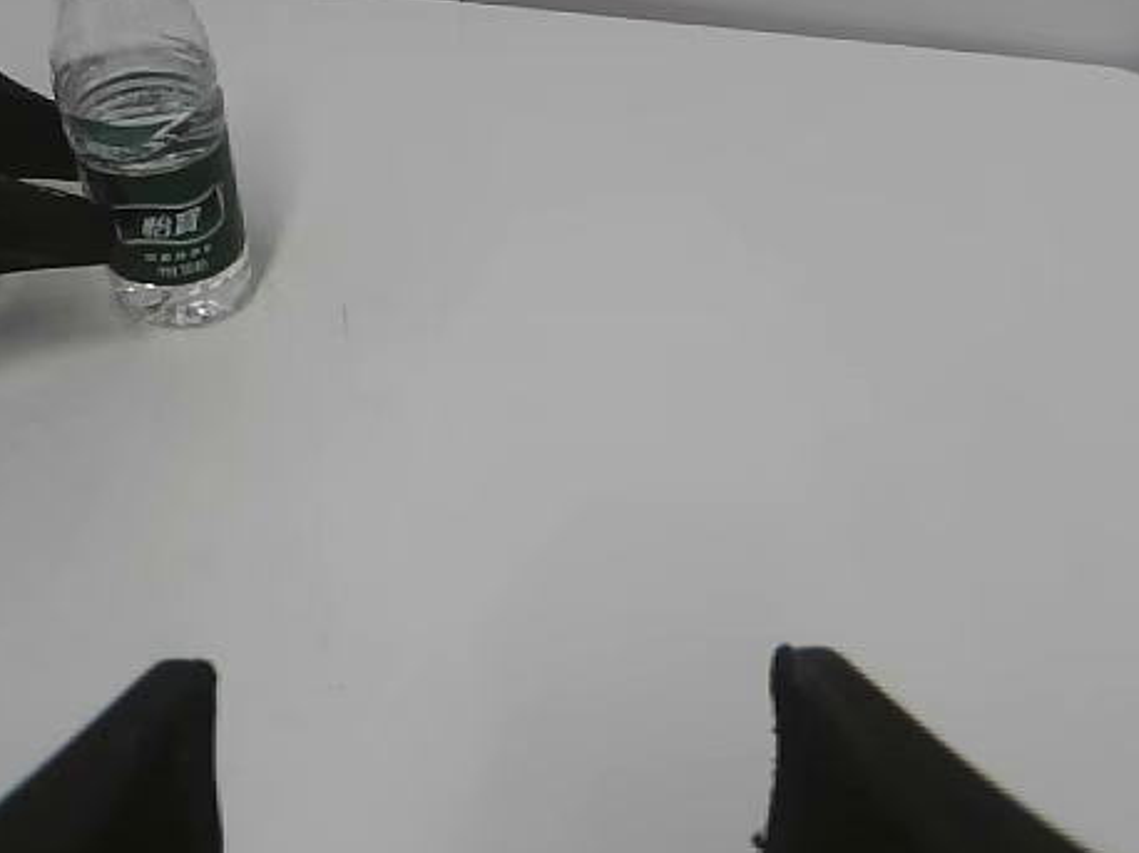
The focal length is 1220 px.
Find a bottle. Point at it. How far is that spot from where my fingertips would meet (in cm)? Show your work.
Where the fingertips would meet: pixel (502, 751), depth ≈ 12.1 cm
Bottle: pixel (152, 160), depth ≈ 43.3 cm
Ahead = object depth - fingertip depth = 43.3 - 12.1 = 31.2 cm
Right of the fingertips ≈ -12.6 cm
Down from the fingertips ≈ -14.4 cm
Total distance = √(ahead² + right² + down²) = √(31.2² + (-12.6)² + (-14.4)²) = 36.6 cm
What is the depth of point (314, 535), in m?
0.435
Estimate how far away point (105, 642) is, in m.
0.403
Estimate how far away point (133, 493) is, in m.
0.443
